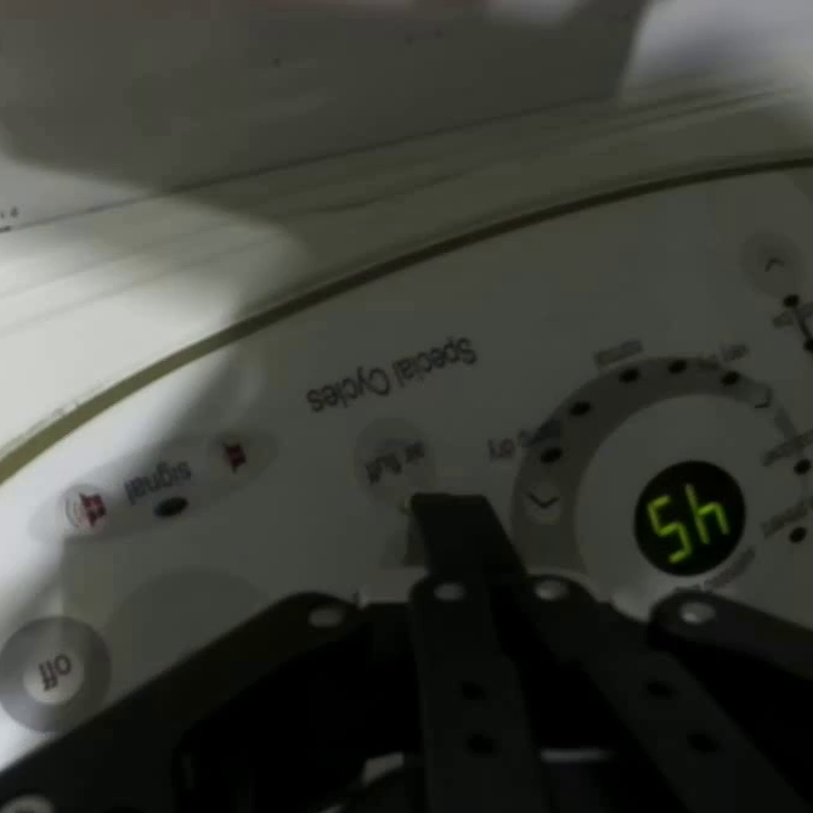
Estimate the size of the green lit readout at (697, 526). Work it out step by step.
True span ≈ 2.7 cm
Opposite edges: (651, 480), (728, 557)
Apparent span = √((728 - 651)² + (557 - 480)²) = 109 px
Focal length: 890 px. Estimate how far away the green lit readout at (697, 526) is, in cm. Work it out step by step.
Distance = focal length · true span / apparent span = 890 · 2.7 / 109 = 22.0 cm
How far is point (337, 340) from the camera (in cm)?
18.5
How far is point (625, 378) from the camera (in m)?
0.208
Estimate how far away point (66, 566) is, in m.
0.159
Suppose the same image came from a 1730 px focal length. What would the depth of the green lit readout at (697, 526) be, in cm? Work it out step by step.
Distance = focal length · true span / apparent span = 1730 · 2.7 / 109 = 42.9 cm
